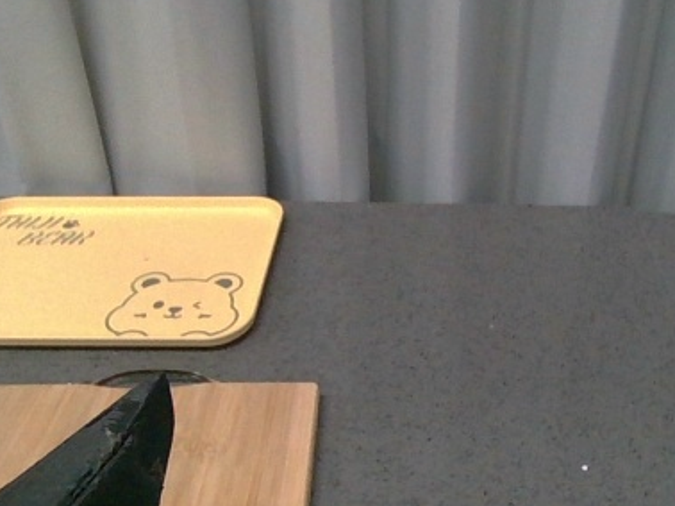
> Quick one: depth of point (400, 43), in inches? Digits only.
27.6
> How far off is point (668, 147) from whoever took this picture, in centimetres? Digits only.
71.5
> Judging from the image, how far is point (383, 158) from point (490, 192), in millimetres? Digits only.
125
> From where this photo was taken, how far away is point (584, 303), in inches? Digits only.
22.9
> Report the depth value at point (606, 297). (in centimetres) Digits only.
58.8
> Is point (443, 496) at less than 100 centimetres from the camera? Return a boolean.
True
